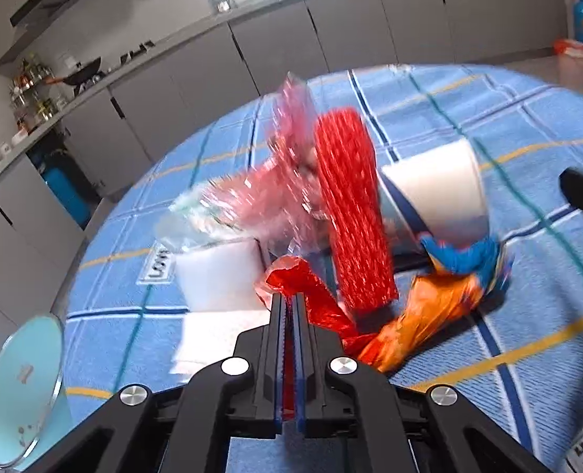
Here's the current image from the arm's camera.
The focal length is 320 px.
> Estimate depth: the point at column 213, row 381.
Approximately 7.3 centimeters.
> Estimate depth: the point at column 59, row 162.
Approximately 174.4 centimeters.
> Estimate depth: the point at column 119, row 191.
Approximately 206.8 centimeters.
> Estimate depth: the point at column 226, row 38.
Approximately 152.2 centimeters.
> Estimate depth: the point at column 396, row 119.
Approximately 33.8 centimeters.
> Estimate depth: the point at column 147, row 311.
Approximately 24.6 centimeters.
